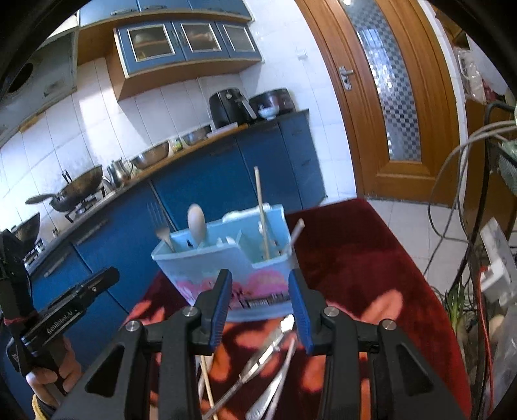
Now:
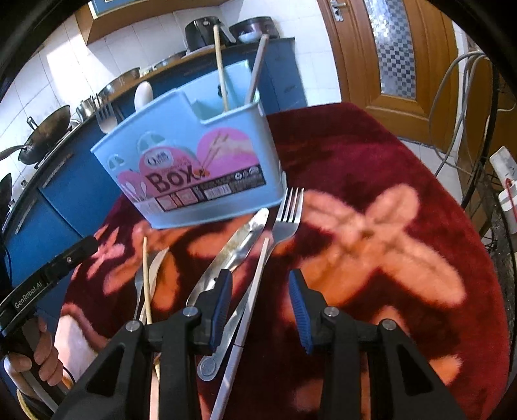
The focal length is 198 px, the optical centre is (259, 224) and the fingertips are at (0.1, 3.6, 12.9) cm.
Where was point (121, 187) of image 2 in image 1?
[179, 289]
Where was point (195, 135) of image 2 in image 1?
[247, 273]
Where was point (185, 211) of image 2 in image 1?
[231, 312]
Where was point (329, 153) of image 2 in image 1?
[341, 264]
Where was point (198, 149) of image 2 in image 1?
[249, 281]
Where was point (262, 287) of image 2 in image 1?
[290, 370]
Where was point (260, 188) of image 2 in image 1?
[289, 302]
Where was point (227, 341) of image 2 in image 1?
[267, 401]
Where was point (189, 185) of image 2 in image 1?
[238, 299]
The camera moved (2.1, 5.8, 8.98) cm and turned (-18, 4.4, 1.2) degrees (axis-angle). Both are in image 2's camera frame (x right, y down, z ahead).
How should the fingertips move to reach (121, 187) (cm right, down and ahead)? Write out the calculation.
In image 1: (179, 289)
Lens distortion: too large to triangulate
Depth by eye ≈ 19.2 cm
Right of the camera ≈ -16.4 cm
Down from the camera ≈ -4.3 cm
From the fingertips = (right, down, depth) - fingertips = (-16.4, -4.3, 19.2) - (0.1, 3.6, 12.9) = (-16.5, -7.9, 6.3) cm
Between the fingers? no
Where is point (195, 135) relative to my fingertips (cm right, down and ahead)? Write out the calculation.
In image 1: (247, 273)
Lens distortion: too large to triangulate
Depth by eye ≈ 14.6 cm
Right of the camera ≈ -5.3 cm
Down from the camera ≈ -7.4 cm
From the fingertips = (right, down, depth) - fingertips = (-5.3, -7.4, 14.6) - (0.1, 3.6, 12.9) = (-5.4, -11.0, 1.7) cm
Between the fingers? no
